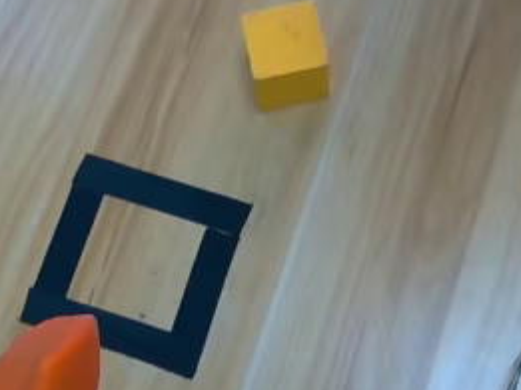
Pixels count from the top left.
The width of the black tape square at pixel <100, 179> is 10 cm.
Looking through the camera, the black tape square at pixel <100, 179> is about 45 cm away.
